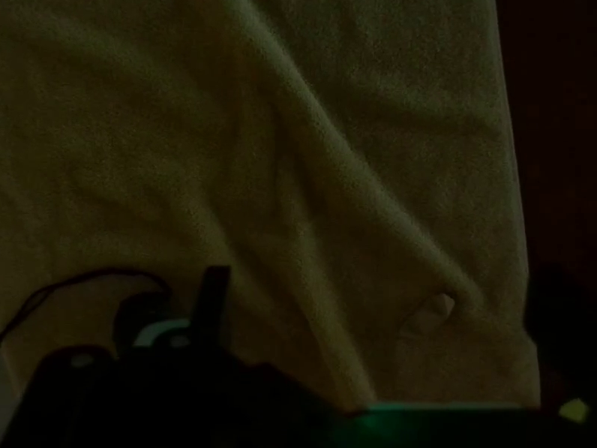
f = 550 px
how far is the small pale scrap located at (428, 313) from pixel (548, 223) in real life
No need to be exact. 150 mm
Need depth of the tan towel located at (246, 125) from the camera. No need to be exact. 558 mm
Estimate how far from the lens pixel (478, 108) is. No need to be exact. 542 mm
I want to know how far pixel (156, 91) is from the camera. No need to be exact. 558 mm
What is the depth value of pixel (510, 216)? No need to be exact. 561 mm
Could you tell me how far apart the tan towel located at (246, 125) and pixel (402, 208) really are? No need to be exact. 180 mm
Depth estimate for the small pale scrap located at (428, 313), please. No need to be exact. 576 mm
